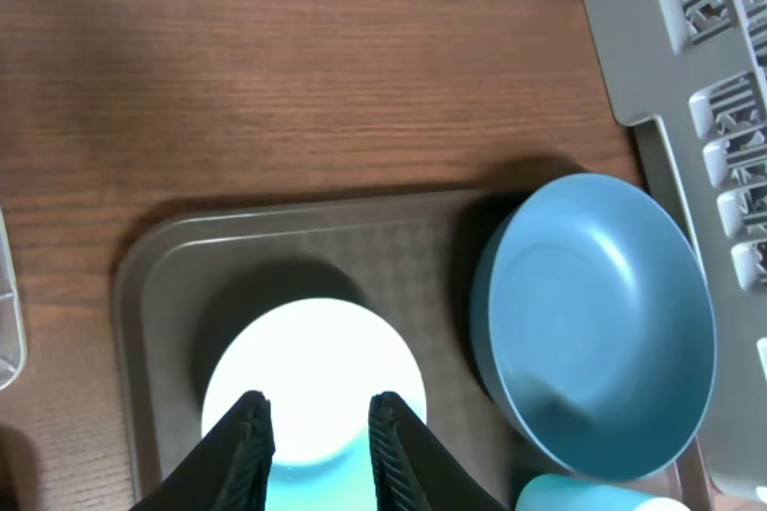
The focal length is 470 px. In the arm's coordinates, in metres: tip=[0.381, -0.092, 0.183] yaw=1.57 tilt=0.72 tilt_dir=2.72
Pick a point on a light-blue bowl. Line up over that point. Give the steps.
Light-blue bowl: at (594, 323)
Going straight down, the gripper lands at: (213, 371)
Gap right in the image ≈ 0.295 m
Gap up in the image ≈ 0.030 m
Image right, in the arm's axes = (cos(yaw), sin(yaw)) = (cos(1.57), sin(1.57)) = (0.001, 1.000)
Image up, in the arm's axes = (-sin(yaw), cos(yaw)) = (-1.000, 0.001)
Move = gap right × image right + gap up × image up = 0.295 × (0.001, 1.000) + 0.030 × (-1.000, 0.001) = (-0.030, 0.295) m
New position = tip + move = (0.381, -0.092) + (-0.030, 0.295) = (0.351, 0.203) m
Distance to move = √((-0.030)² + 0.295²) = 0.297 m
Already lined up (within 0.02 m)? 0.297 ≥ 0.02, so no
